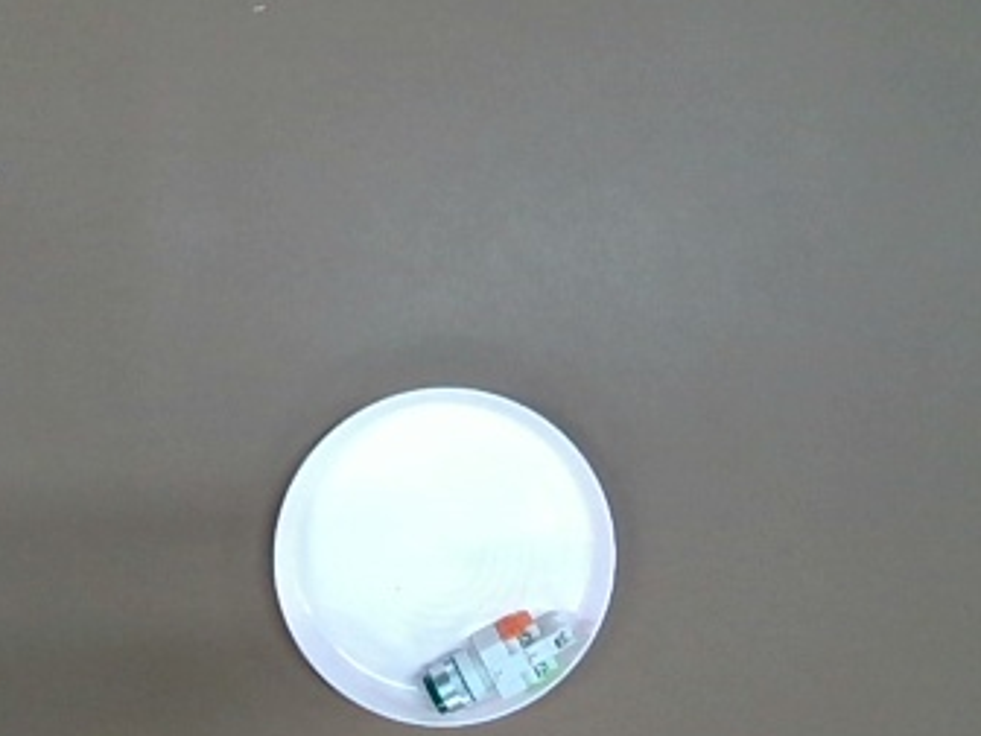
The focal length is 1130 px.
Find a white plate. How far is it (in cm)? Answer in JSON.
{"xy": [445, 512], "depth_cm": 62.1}
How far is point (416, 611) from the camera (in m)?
0.625
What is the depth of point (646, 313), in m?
0.617
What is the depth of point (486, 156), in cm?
60.9
